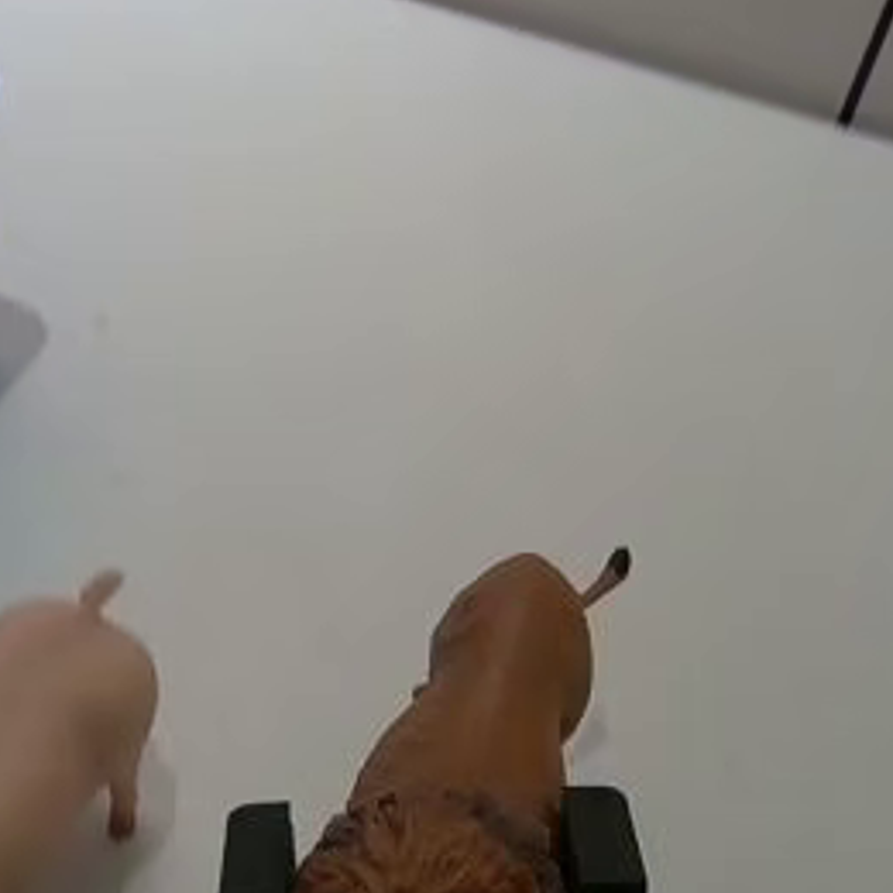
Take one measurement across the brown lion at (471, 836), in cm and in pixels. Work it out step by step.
Actual span ≈ 2.7 cm
Endpoints: (326, 823), (555, 844)
Span in the image = √((555 − 326)² + (844 − 823)²) = 230 px
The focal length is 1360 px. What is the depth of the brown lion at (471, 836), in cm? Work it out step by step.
Depth = focal length × actual span / span in the image = 1360 × 2.7 / 230 = 16.0 cm
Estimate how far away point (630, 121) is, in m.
0.443
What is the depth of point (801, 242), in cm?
40.5
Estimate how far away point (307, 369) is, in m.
0.335
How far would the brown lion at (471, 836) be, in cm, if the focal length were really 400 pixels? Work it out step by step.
Depth = focal length × actual span / span in the image = 400 × 2.7 / 230 = 4.7 cm
